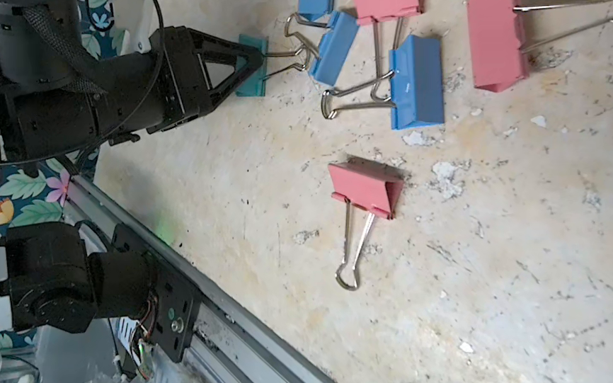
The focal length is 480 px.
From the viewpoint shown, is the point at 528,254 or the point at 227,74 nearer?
the point at 528,254

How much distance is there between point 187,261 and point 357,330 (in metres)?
0.21

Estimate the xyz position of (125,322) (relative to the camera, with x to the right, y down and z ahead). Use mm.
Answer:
(-208, 138, 539)

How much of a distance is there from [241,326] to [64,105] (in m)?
0.22

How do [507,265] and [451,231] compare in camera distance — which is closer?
[507,265]

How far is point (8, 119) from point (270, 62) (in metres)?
0.22

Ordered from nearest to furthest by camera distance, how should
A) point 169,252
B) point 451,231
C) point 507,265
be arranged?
point 507,265 < point 451,231 < point 169,252

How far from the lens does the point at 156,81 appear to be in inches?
12.83

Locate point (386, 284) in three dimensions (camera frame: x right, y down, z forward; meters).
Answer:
(0.050, 0.053, 0.319)

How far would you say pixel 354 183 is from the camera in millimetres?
324

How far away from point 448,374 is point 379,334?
0.05 meters

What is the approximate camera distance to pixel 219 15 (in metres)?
0.47

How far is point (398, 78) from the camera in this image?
0.989ft

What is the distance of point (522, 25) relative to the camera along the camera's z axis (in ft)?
0.85

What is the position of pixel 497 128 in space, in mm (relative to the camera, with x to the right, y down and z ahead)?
(104, -34, 276)

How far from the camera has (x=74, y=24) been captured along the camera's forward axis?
0.855 feet

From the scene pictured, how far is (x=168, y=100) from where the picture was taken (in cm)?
33.9

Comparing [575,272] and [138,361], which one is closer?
[575,272]

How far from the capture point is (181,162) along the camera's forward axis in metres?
0.50

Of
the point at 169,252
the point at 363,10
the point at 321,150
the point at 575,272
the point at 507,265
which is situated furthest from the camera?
the point at 169,252

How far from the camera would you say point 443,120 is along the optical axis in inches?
11.62

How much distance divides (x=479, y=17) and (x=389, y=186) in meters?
0.11

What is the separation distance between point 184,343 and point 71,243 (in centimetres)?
14.0
